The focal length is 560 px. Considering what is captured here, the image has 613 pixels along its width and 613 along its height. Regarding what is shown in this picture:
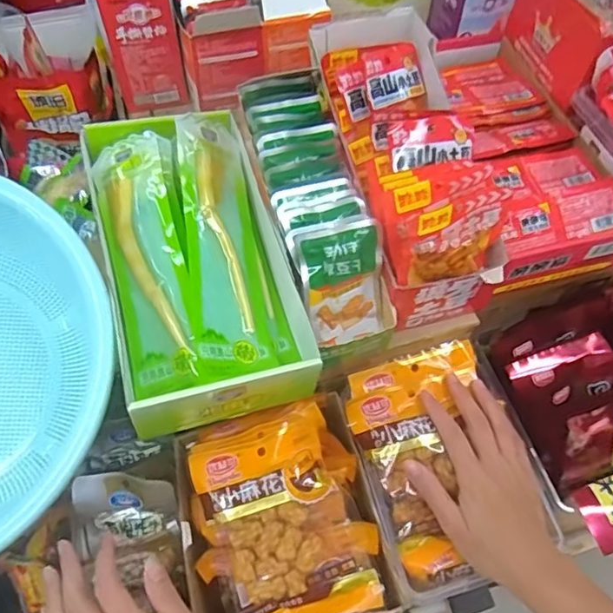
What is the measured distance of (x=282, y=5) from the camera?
1.821 feet

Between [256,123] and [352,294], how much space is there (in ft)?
0.558

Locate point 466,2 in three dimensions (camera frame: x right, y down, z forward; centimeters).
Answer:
(17.2, -32.7, 60.1)

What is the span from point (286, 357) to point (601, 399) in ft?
0.987

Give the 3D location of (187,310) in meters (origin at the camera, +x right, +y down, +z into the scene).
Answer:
(-0.098, 0.003, 0.463)

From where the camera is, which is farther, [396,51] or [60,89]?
[60,89]

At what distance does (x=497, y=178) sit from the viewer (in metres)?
0.539

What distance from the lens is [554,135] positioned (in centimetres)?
57.4

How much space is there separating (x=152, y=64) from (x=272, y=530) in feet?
1.608

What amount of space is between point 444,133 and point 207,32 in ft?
0.831

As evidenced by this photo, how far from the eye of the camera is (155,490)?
0.477 m

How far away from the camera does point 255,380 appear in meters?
0.429

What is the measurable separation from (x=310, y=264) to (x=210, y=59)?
263 mm

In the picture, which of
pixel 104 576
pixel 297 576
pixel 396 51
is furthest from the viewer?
pixel 396 51

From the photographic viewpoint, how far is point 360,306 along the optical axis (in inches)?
18.92

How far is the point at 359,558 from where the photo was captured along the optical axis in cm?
47.5

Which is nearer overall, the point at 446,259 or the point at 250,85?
the point at 446,259

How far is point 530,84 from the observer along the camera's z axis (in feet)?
2.038

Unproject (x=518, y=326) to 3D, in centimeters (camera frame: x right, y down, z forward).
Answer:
(21.9, 2.0, 58.3)

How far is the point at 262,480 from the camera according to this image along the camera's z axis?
469mm

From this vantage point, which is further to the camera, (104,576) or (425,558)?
(425,558)

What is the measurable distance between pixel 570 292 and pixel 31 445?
1.789 feet

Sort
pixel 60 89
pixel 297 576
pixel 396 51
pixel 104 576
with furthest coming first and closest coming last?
pixel 60 89, pixel 396 51, pixel 297 576, pixel 104 576
